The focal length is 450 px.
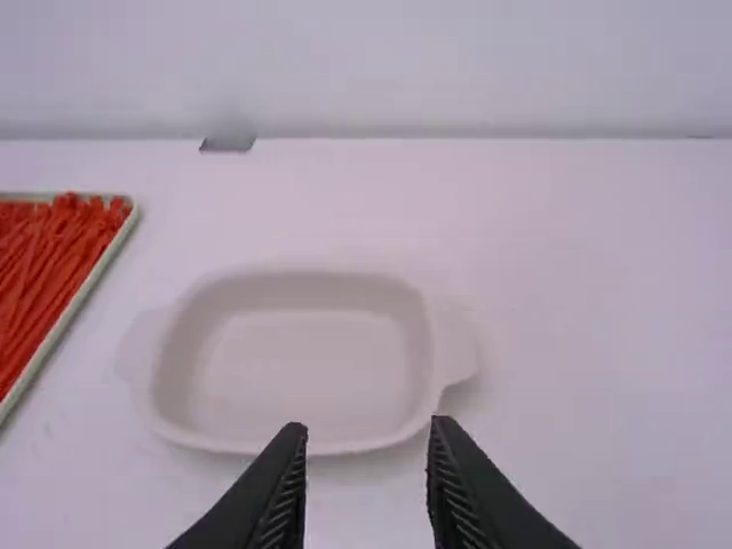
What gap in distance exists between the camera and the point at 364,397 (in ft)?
1.02

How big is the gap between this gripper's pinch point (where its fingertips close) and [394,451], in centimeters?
20.5

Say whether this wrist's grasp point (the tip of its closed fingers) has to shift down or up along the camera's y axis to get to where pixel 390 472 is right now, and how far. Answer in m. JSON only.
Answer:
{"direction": "down", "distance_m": 0.085}

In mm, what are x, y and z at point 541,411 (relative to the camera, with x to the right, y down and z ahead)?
(117, 88, 300)

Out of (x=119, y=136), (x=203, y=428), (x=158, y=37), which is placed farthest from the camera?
(x=119, y=136)

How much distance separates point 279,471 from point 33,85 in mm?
674

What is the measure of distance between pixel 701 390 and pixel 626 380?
0.05 m

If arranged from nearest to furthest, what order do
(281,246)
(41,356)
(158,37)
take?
1. (41,356)
2. (281,246)
3. (158,37)

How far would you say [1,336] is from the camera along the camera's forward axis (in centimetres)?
35.1

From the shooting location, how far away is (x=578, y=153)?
502 mm

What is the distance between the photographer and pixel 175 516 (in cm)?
26.6

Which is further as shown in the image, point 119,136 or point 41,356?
point 119,136

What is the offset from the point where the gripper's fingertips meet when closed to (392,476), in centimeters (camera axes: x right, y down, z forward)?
(1.5, 8.6, 18.1)

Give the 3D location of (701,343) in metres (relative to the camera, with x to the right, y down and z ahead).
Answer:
(0.248, 0.047, 0.329)

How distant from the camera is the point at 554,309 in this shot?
35.6cm

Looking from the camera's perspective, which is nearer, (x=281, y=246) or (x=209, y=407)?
(x=209, y=407)

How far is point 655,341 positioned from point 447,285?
0.16 metres

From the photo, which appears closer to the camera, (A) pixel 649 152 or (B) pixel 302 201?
(B) pixel 302 201

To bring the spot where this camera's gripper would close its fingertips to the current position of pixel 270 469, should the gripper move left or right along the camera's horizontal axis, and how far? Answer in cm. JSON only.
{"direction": "left", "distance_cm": 1.7}

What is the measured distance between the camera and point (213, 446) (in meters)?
0.26

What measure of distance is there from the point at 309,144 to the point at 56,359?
0.34m

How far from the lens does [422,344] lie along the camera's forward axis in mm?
311

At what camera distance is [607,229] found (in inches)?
16.40

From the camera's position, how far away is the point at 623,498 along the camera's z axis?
26.2cm

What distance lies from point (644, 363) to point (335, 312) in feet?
0.76

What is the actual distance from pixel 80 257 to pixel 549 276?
16.35 inches

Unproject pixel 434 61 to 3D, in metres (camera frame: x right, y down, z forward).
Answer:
(0.073, -0.241, 0.493)
